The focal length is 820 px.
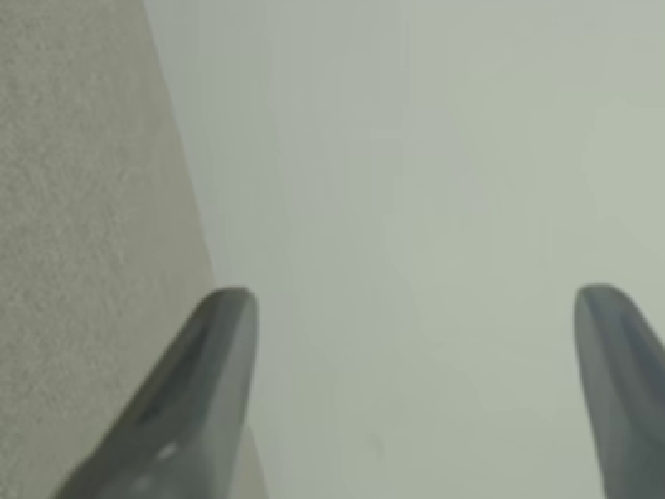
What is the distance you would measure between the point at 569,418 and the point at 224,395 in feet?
2.47

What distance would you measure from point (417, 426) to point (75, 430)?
547 mm

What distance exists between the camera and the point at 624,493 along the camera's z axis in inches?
3.25

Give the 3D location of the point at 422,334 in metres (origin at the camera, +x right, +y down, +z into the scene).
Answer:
(0.080, 0.077, 0.738)

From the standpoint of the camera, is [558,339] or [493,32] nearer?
[493,32]

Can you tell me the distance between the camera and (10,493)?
256 mm

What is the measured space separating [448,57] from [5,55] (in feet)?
1.26

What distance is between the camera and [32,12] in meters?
0.29

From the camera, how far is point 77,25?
0.32 metres

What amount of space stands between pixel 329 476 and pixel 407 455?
0.282 ft

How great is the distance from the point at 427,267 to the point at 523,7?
23.5 centimetres

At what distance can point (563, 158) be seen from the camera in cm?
63.0

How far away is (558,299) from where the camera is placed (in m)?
0.71

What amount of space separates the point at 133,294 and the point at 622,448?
0.957 feet

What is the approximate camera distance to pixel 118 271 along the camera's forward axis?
34.0cm

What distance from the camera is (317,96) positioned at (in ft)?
2.03

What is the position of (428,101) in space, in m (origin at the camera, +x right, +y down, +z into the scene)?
(0.072, -0.113, 0.614)

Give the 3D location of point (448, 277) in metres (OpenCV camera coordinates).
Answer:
(0.100, 0.024, 0.702)

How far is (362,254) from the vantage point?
69.4cm
